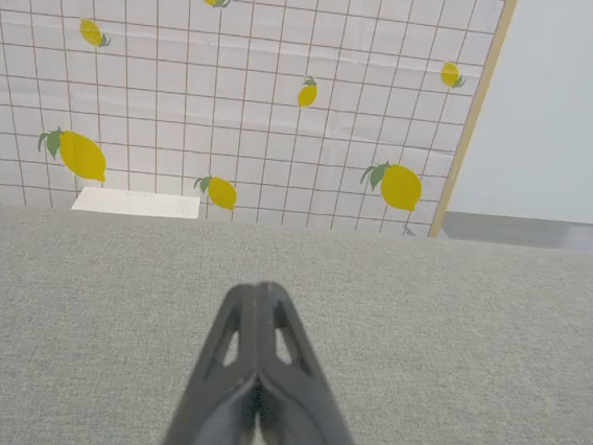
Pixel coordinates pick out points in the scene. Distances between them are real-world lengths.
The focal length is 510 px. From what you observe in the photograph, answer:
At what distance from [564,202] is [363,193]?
0.526 meters

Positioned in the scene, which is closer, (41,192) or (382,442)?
(382,442)

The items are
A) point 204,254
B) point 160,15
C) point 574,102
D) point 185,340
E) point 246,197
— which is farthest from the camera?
point 574,102

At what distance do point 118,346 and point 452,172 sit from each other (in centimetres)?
81.6

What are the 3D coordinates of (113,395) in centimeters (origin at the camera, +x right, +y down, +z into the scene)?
(-9.5, 8.9, 24.7)

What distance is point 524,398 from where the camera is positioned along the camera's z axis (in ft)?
0.977

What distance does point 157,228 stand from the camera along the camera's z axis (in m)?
0.415

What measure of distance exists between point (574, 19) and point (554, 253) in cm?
70.3

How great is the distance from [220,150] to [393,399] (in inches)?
27.60

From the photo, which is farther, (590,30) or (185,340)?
(590,30)

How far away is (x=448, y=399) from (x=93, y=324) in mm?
211

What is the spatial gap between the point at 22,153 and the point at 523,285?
0.833 meters

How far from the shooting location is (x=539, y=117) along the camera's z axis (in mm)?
1102

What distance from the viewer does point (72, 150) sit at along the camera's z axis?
0.884 m

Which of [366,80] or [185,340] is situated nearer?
[185,340]

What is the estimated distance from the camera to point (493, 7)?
0.858 m

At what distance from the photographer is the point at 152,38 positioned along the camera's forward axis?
0.813 m

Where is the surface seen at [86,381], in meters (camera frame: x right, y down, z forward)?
(-0.112, 0.084, 0.252)

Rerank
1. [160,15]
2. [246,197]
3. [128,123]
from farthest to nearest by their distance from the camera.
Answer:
[246,197] → [128,123] → [160,15]

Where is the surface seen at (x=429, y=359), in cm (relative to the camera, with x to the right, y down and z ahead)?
(8.0, 8.3, 31.3)

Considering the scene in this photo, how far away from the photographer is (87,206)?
864mm

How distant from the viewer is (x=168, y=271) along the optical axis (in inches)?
14.02

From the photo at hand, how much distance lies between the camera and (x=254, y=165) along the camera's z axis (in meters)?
0.935
